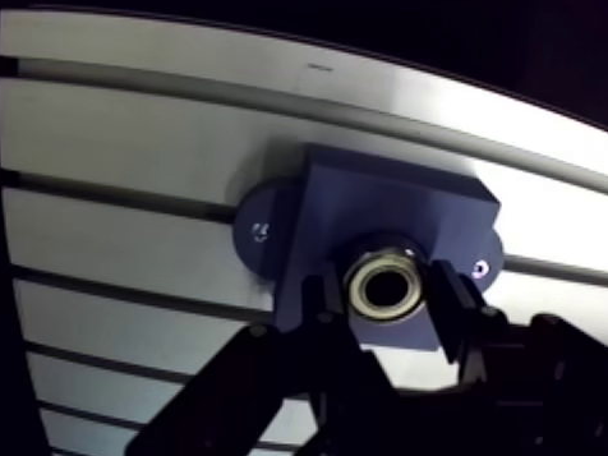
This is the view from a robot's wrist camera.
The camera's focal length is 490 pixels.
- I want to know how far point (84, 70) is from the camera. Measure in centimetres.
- ~17.4 centimetres
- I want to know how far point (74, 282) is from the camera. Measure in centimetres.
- ~21.9 centimetres
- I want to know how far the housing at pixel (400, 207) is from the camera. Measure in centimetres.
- ~17.4 centimetres
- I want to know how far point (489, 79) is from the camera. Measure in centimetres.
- ~17.9 centimetres
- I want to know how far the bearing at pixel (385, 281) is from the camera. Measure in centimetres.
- ~18.0 centimetres
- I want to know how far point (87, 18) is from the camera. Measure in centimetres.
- ~15.9 centimetres
